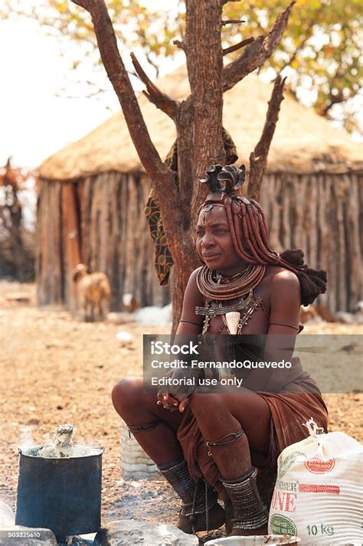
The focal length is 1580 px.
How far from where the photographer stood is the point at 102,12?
8.26 meters

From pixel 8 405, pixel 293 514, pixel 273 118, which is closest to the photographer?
pixel 293 514

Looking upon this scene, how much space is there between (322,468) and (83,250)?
19353 millimetres

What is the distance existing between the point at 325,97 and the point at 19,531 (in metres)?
29.1

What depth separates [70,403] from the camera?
12680 millimetres

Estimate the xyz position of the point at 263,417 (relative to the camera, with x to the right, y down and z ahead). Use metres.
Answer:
(0.32, 0.57, 6.24)

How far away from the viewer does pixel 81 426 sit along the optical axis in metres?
11.2

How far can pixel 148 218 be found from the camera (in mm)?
9305

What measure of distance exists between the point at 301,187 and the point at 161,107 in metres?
14.1

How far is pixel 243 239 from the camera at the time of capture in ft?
22.0

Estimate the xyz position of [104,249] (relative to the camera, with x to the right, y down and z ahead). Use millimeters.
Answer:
(-1174, -362, 24078)

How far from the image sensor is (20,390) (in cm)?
1368

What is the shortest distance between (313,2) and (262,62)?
20189 millimetres

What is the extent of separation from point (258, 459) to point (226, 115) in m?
18.1

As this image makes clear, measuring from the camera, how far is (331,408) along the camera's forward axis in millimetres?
12312

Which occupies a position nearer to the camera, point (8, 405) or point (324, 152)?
point (8, 405)

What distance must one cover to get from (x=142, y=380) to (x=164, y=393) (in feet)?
1.34

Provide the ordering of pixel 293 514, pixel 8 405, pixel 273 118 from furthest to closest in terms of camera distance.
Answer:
1. pixel 8 405
2. pixel 273 118
3. pixel 293 514

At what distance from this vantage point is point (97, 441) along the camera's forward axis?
408 inches

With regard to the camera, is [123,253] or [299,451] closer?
[299,451]

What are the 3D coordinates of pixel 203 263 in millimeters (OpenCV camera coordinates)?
(101, -43, 7336)

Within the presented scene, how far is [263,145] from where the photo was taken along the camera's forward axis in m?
9.38

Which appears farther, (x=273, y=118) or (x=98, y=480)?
(x=273, y=118)
